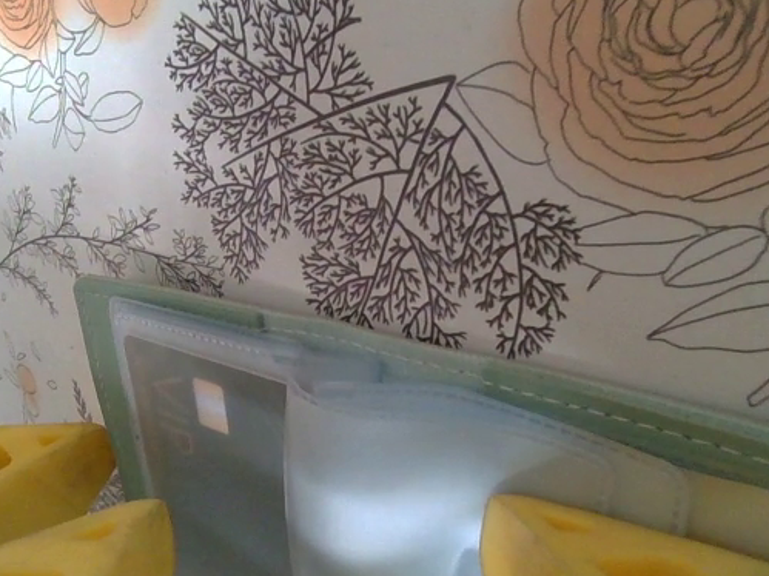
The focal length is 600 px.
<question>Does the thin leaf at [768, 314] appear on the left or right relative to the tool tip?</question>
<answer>right</answer>
